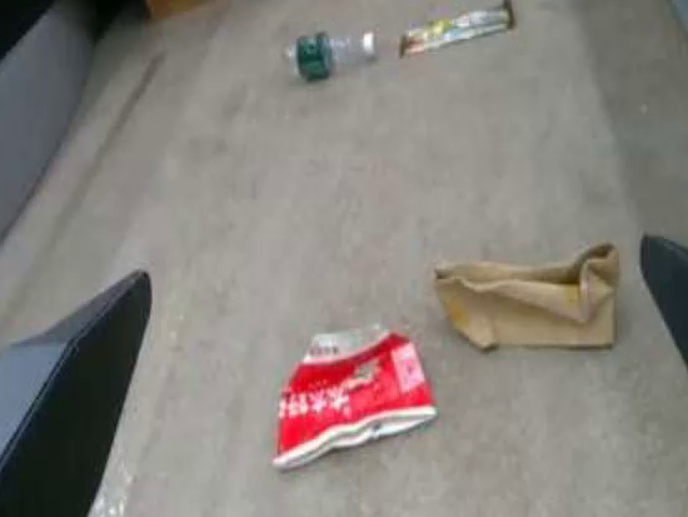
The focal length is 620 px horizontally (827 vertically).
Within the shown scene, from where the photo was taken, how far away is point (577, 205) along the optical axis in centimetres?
72.7

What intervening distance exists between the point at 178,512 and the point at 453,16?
0.807m

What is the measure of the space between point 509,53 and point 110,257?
699 millimetres

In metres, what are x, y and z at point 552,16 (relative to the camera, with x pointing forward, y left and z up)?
(1.012, -0.350, 0.304)

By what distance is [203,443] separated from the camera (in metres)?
0.699

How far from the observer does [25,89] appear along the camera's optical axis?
128.6 cm

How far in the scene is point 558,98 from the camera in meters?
0.871

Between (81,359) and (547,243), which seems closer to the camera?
(81,359)

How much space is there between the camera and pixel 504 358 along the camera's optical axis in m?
0.630

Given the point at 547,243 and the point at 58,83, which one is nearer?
the point at 547,243

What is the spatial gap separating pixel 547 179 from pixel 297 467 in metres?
0.409

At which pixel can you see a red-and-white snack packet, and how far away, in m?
(353, 396), 0.643 m

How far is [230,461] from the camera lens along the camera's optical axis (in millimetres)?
668

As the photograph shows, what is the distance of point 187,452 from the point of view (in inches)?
27.44

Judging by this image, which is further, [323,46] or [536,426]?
[323,46]

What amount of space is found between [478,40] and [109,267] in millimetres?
677

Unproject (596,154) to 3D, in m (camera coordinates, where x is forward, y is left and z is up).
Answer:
(0.772, -0.319, 0.099)

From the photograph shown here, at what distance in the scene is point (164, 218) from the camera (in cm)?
102.8
